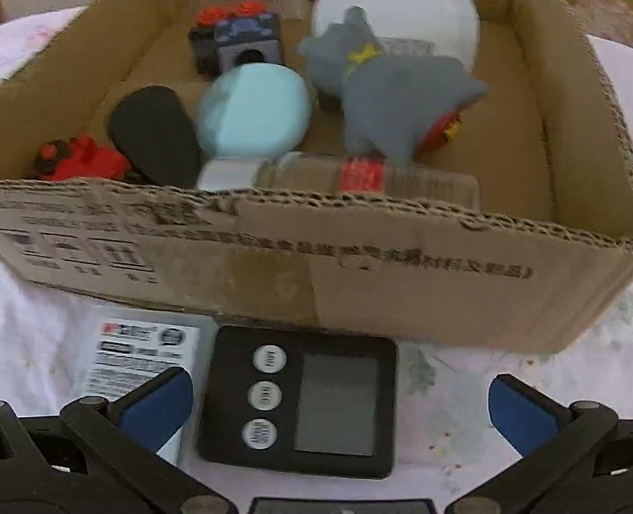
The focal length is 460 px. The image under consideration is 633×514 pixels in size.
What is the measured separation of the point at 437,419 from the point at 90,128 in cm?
22.4

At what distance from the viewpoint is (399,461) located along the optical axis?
149 mm

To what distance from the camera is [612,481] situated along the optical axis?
0.174 feet

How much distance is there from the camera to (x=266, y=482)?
14.7 cm

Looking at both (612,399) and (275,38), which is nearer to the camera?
(612,399)

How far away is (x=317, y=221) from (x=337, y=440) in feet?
0.261

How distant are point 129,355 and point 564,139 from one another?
8.00 inches

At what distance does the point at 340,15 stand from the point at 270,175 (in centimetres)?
11.9

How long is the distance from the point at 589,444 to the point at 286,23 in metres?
0.287

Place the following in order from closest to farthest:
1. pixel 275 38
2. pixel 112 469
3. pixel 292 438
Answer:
pixel 112 469
pixel 292 438
pixel 275 38

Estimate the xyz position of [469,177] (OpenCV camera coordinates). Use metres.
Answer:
(0.049, -0.026, 0.141)

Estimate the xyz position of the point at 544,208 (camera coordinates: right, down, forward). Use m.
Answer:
(0.100, -0.022, 0.184)

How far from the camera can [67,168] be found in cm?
17.8

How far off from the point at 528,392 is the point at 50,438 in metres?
0.113

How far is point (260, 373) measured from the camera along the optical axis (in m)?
0.161

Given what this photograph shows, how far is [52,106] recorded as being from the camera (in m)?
0.196

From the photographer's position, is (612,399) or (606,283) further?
(612,399)

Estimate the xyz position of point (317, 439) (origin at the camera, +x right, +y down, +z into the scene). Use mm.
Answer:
(0, 62, 148)

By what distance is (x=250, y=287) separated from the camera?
0.491 feet

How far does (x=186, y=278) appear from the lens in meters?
0.152

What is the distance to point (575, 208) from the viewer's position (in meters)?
0.161

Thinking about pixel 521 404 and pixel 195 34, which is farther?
pixel 195 34

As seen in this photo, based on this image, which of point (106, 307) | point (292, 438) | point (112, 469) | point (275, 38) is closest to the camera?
point (112, 469)
